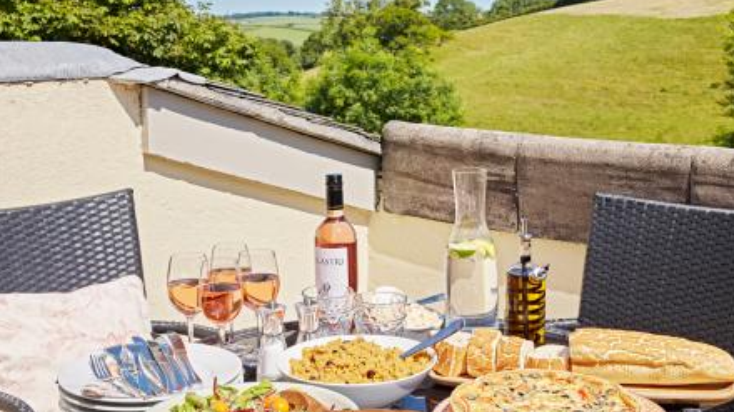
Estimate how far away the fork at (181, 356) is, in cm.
159.9
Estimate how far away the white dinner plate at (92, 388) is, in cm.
155.3
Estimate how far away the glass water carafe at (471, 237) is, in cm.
180.2
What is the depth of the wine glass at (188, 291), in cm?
170.8
